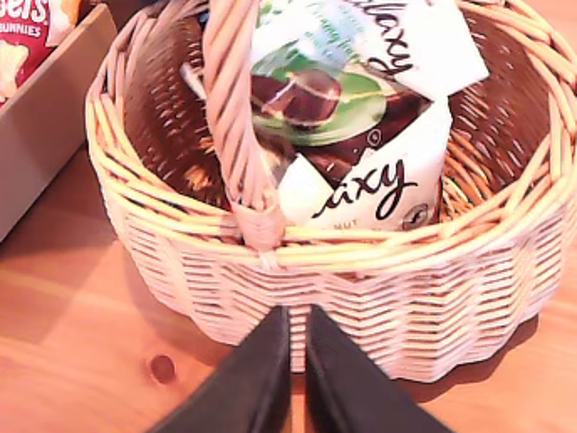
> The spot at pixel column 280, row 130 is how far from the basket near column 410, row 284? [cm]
About 7.7 cm, straight-line.
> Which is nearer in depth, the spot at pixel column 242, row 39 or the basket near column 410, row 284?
Pretty sure it's the spot at pixel column 242, row 39.
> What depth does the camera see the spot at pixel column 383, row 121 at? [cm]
Its depth is about 30.1 cm.
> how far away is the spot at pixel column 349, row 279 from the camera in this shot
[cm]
Close to 27.7 cm.
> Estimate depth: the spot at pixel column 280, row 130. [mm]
It's roughly 294 mm from the lens.
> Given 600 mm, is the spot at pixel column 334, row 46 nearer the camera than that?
Yes
